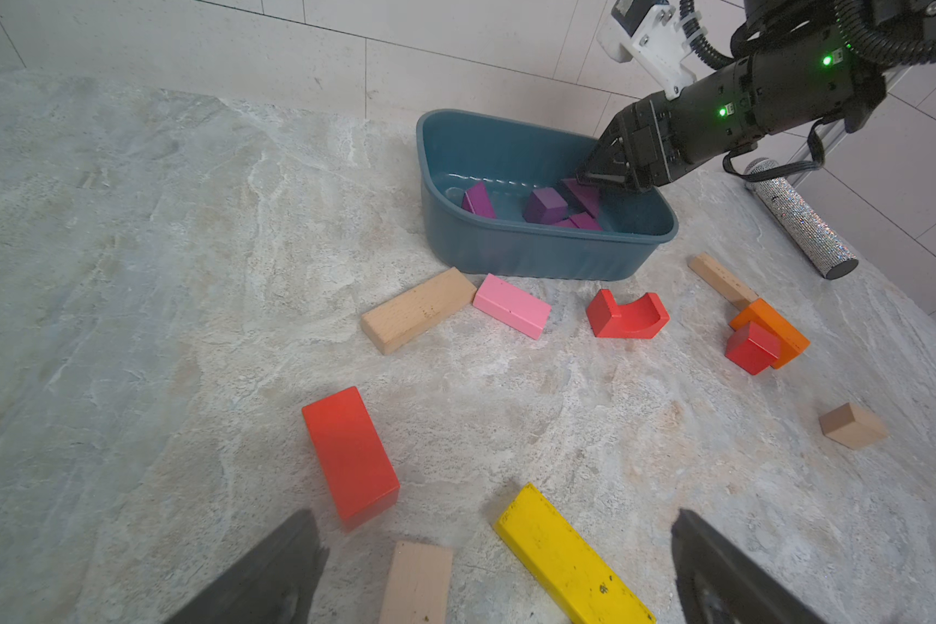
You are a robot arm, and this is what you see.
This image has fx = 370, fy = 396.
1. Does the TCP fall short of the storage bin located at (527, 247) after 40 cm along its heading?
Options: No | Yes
No
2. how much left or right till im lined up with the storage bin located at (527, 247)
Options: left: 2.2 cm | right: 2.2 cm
right: 2.2 cm
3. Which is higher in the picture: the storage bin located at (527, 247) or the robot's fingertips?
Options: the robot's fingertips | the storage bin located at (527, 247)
the storage bin located at (527, 247)
